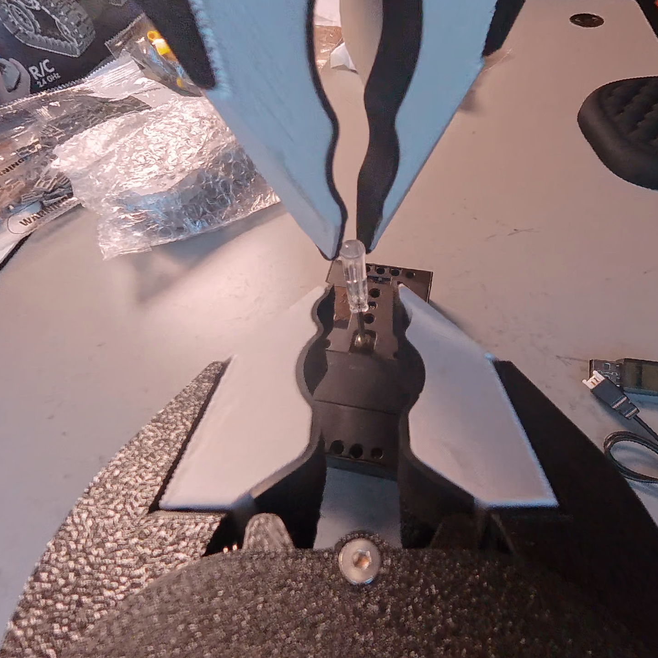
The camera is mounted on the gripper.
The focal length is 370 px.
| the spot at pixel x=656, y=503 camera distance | 14.1 cm |
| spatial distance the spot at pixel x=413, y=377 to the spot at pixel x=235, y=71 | 8.0 cm |
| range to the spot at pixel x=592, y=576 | 5.0 cm |
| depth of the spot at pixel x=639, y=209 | 22.5 cm |
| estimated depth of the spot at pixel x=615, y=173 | 24.6 cm |
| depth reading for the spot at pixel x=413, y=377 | 10.0 cm |
